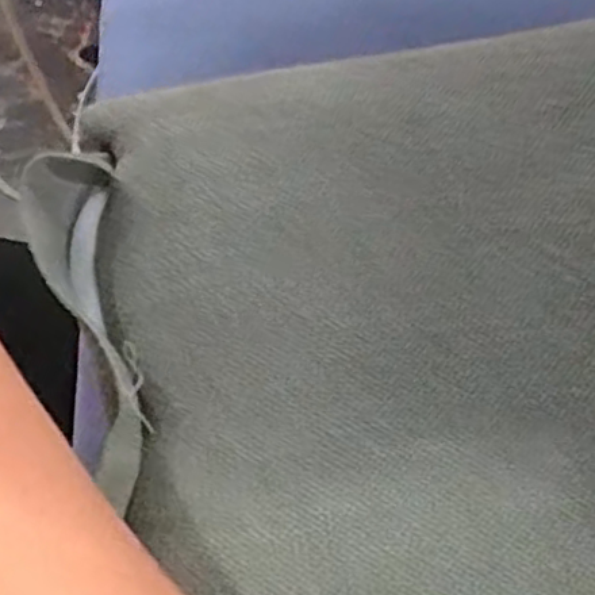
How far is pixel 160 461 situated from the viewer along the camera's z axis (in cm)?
32.3

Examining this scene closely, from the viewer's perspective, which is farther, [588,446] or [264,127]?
[264,127]

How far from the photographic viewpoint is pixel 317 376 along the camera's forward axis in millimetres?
329

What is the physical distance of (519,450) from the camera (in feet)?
1.069

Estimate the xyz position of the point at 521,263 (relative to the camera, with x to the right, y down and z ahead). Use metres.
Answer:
(0.085, -0.014, 0.347)

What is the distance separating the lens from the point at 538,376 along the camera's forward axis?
0.333 metres

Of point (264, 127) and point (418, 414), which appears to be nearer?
point (418, 414)

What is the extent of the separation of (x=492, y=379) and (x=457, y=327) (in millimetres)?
22

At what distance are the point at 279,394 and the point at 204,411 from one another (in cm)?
2.9

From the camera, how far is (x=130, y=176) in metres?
0.354

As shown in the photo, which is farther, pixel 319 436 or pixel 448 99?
pixel 448 99

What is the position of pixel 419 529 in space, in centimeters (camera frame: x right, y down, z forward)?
(4.2, 8.0, 31.7)

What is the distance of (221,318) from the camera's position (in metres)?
0.333

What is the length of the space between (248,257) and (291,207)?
0.027 m

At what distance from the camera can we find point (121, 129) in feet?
1.188

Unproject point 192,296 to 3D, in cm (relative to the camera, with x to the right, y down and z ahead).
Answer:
(-4.1, 0.0, 33.5)

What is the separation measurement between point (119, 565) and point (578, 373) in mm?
179

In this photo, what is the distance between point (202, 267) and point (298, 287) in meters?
0.038

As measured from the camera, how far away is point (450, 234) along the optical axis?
0.346 meters

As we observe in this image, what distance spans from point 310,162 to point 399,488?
0.131 m

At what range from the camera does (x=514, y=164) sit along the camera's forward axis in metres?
0.357
